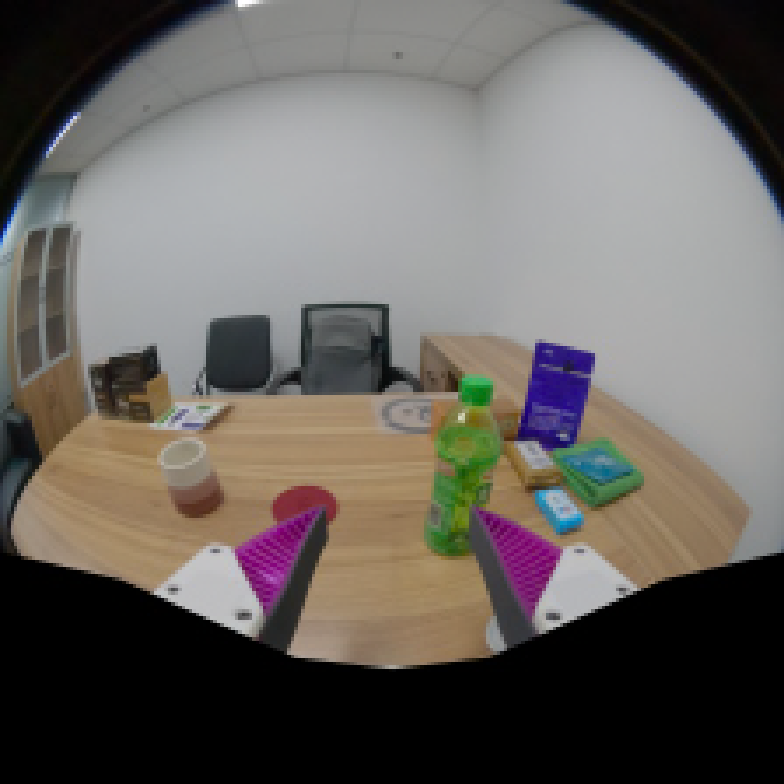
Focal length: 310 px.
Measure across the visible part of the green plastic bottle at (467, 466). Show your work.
Real size ≈ 5.1 cm
Edge pixels: (437, 459), (492, 473)
Size in the image = √((492 - 437)² + (473 - 459)²) = 57 px
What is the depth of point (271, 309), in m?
1.671
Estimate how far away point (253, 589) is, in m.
0.072
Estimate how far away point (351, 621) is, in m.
0.224
